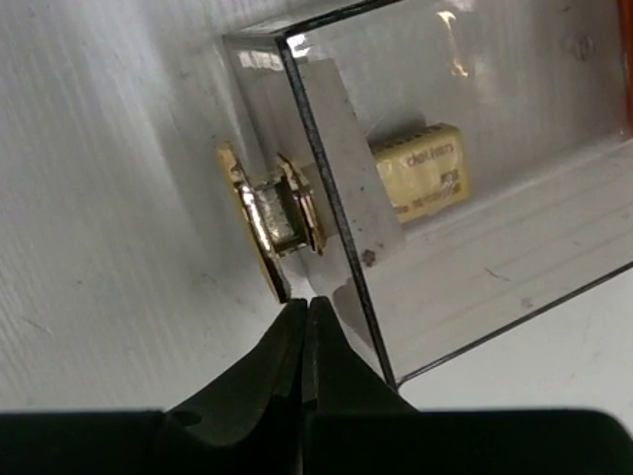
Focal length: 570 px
I need the actual distance from the spot at pixel (270,6) to the small block located at (421,170), not the on-screen one. (Unit: centimeters)
=> approx. 6.1 centimeters
how about the spot at pixel (181,58), is it farther than 40 centimeters from the camera
=> no
What's the range from the camera to the small block located at (421,170) in centimeters?
=> approx. 16.1 centimeters
Of the spot at pixel (270,6) and the spot at pixel (292,287), which sits deeper in the scene?
=> the spot at pixel (292,287)
